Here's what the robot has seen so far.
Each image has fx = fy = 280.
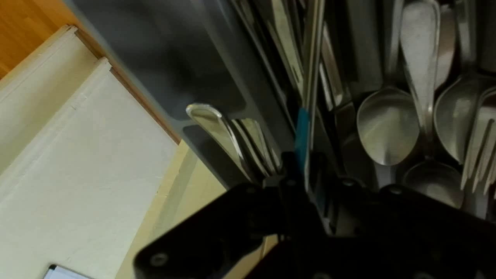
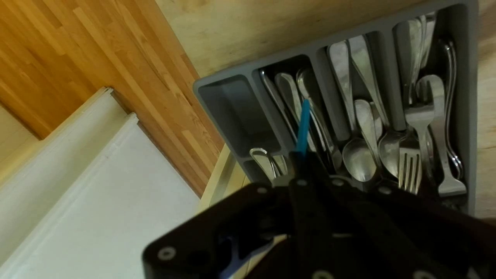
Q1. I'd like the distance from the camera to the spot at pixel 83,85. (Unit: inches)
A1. 64.1 inches

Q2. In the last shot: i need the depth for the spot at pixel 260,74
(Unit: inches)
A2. 11.5 inches

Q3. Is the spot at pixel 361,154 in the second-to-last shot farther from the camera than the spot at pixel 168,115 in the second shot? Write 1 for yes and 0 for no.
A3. 0

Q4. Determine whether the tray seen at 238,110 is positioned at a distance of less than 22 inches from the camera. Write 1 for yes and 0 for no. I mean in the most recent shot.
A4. 1

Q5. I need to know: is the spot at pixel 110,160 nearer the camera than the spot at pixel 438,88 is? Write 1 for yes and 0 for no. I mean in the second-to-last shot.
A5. 0

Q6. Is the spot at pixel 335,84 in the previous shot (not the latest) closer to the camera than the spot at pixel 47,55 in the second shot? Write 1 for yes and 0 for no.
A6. 1

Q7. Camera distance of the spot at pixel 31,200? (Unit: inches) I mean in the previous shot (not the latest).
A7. 45.2 inches

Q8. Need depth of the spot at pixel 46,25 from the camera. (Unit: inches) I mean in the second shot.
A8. 56.3 inches

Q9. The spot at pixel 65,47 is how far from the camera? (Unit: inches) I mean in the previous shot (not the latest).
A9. 51.9 inches

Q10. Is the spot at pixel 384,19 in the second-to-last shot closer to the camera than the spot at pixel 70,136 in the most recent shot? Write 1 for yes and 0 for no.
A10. 1

